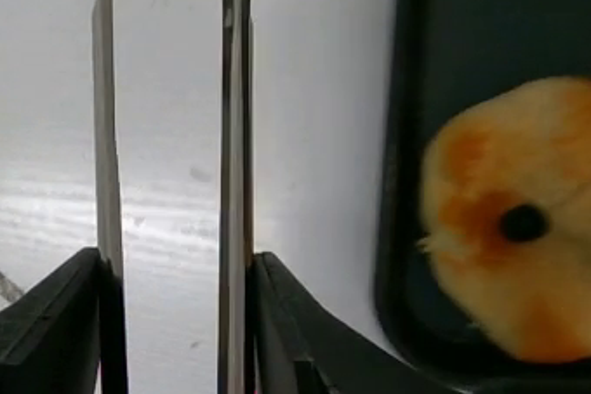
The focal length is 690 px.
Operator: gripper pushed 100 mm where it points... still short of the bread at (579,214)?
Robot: nope
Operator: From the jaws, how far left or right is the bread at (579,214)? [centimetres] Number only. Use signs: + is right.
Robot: 14.3
